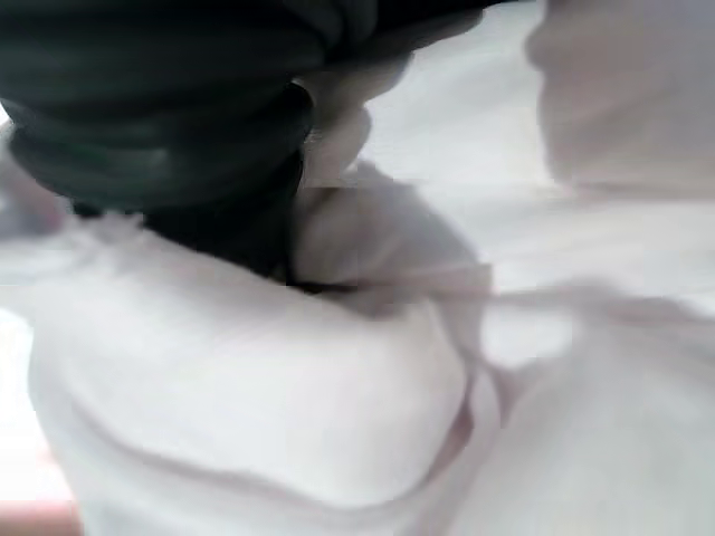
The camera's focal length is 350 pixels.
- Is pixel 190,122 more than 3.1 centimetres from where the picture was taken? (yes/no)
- yes
